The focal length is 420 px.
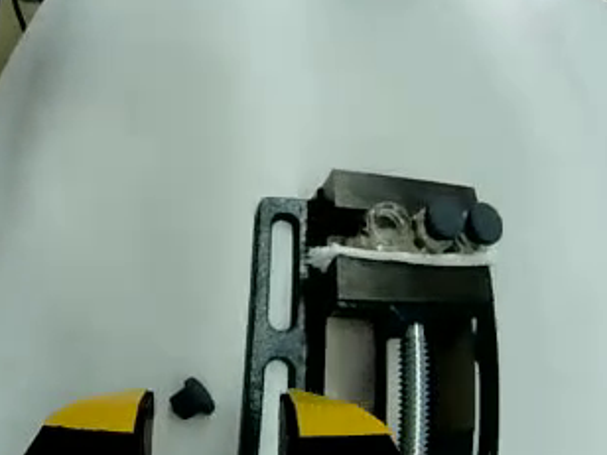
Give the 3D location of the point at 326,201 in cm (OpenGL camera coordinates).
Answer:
(1.0, 1.1, -18.9)

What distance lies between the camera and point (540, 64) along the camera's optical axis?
360 millimetres

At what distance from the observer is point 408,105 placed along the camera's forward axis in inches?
11.04

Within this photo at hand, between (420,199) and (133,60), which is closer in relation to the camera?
(420,199)

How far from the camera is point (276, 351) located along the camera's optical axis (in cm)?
18.7

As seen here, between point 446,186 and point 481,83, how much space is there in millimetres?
170

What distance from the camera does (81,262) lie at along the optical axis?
185 millimetres

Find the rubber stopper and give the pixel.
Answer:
(192, 398)

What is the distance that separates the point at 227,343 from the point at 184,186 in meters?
0.087

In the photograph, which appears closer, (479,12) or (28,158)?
(28,158)

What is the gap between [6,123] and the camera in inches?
8.07

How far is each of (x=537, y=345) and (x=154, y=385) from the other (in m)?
0.221

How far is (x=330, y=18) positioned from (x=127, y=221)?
22.6 cm

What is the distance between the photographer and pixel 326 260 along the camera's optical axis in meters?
0.174

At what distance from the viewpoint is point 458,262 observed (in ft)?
0.591

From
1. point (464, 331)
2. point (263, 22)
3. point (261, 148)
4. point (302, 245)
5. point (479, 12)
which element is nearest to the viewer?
point (464, 331)

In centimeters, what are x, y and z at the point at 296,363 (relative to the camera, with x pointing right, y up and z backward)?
(-0.1, -6.2, -18.6)

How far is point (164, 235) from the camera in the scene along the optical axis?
0.202m
